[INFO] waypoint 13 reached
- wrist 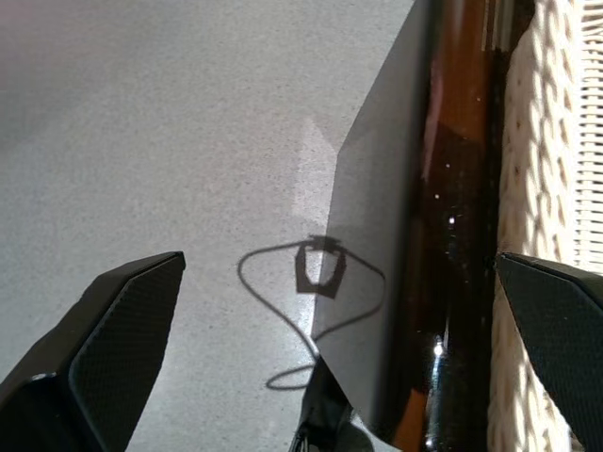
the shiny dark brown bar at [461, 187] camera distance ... 178 mm
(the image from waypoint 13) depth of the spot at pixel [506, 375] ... 146 mm
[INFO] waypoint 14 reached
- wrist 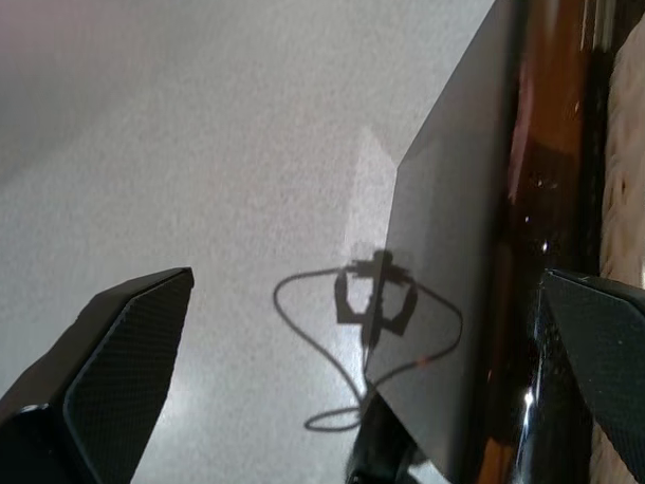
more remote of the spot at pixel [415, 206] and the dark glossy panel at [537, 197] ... the spot at pixel [415, 206]
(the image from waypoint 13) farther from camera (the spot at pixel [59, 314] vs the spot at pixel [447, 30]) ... the spot at pixel [59, 314]
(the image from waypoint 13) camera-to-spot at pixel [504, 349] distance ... 151 mm
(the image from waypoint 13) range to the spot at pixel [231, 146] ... 594 mm
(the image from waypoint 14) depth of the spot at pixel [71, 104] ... 680 mm
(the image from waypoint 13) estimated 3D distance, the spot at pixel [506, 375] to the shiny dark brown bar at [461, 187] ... 85 mm
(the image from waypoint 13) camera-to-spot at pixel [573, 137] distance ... 134 mm
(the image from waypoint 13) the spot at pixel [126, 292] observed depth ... 82 mm
